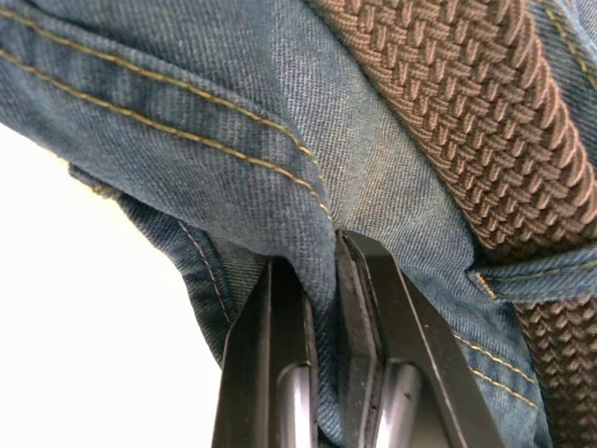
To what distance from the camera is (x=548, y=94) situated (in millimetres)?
76

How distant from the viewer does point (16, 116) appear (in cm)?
6.7

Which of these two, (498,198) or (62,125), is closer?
(62,125)

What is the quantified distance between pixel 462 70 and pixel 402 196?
35 millimetres

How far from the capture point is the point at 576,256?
0.278ft

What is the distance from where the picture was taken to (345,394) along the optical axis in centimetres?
6.6

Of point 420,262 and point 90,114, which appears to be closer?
point 90,114

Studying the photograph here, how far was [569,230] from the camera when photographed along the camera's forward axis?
8.6 cm

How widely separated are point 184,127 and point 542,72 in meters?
0.074

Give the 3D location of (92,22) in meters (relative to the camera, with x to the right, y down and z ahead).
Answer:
(-0.036, -0.034, 0.063)

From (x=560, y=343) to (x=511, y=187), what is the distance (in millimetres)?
49

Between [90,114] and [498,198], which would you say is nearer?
[90,114]

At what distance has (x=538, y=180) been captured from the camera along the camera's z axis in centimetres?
8.4

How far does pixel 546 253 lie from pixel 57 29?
0.118 metres

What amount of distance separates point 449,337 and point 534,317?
0.196 feet

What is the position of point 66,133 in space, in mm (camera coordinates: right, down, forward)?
(-43, -16, 67)

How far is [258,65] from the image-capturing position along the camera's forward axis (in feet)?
0.228

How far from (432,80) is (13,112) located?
0.089 meters

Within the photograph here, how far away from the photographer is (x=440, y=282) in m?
0.107

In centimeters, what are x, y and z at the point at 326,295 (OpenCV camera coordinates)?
(0.5, 1.4, 6.8)

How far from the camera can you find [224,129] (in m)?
0.064
